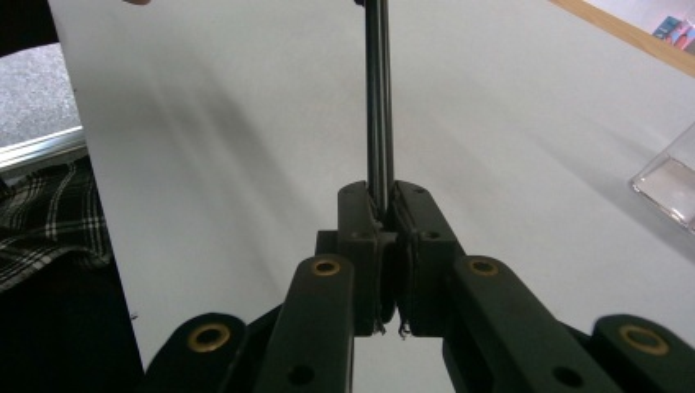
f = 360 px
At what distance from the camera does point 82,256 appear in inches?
It's roughly 9.8 inches from the lens.

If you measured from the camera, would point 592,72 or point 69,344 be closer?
That's point 69,344.

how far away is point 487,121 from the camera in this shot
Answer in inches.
I'd estimate 11.1 inches.

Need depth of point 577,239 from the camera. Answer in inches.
Close to 8.7 inches.

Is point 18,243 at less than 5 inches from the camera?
nope

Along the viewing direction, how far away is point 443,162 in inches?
Around 10.0 inches.

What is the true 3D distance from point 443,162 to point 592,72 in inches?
Around 8.2 inches, point to point.

